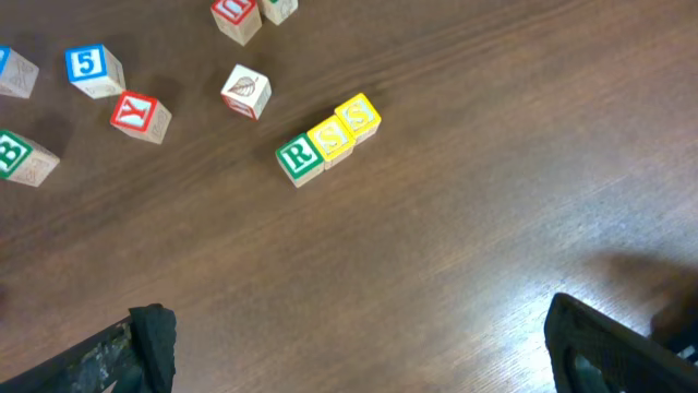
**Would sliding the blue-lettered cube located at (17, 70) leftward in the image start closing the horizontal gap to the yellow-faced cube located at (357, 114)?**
no

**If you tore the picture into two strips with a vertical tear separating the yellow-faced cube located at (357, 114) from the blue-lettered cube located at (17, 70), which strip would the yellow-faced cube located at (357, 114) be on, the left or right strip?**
right

